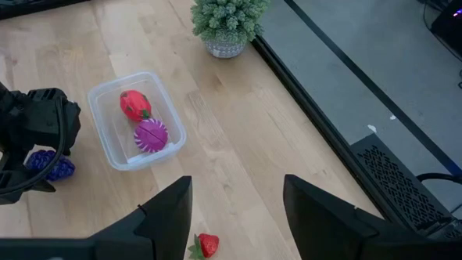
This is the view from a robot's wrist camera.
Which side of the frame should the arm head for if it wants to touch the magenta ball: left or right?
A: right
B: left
B: left
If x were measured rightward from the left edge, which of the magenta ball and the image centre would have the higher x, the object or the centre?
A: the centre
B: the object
A: the centre
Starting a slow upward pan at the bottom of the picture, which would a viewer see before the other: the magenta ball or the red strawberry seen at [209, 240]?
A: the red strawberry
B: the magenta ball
A: the red strawberry
